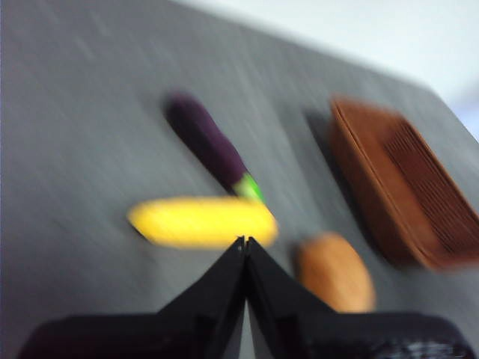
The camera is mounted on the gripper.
Estimate how much forward motion is left before the fingertips come level with the corn at 203,221.
Still 0.146 m.
What left-right shift would put the TCP in line with the corn at 203,221?
Looks like 0.036 m left.
